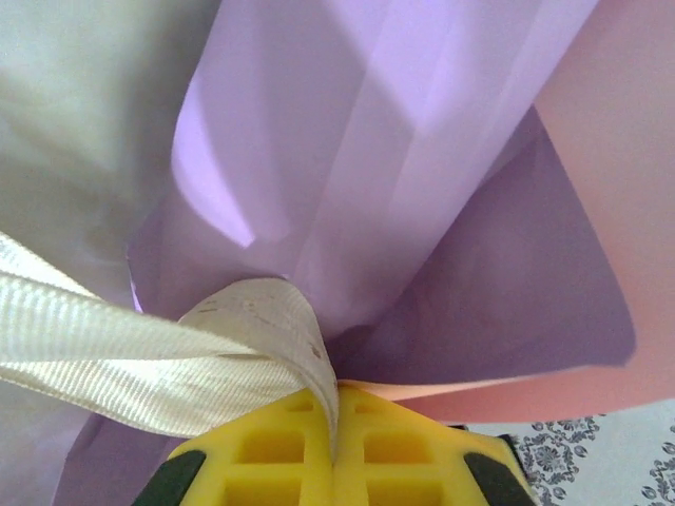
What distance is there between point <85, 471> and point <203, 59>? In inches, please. Roughly 4.6 in.
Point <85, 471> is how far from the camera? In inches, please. I'd estimate 4.6 in.
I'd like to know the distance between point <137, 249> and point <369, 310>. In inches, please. Somewhere around 2.2 in.
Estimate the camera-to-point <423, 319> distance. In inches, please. I'd say 3.5 in.
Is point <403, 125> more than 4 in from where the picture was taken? no
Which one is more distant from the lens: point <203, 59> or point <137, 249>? It would be point <137, 249>.
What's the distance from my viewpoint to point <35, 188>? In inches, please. The depth is 3.2 in.
